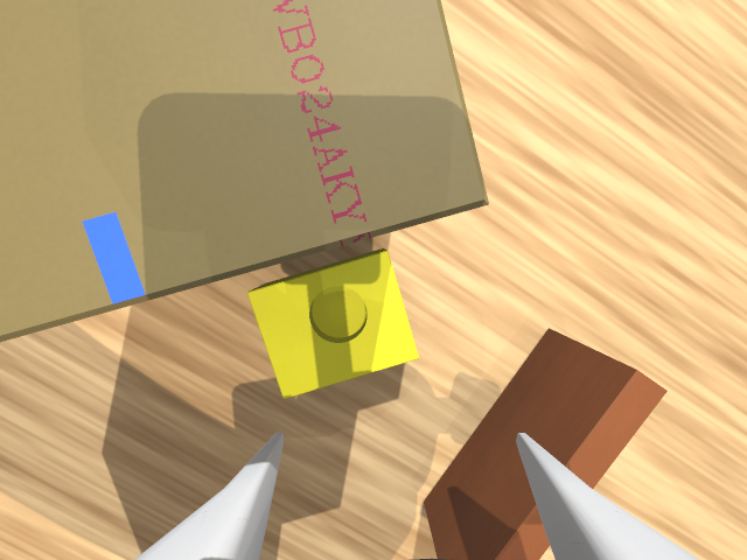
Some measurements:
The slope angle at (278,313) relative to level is 0 degrees.
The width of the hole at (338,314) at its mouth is 2.5 cm.
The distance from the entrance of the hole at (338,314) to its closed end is 0.9 cm.
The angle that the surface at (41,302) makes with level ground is 0 degrees.
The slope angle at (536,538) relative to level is 0 degrees.
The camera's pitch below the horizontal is 83 degrees.
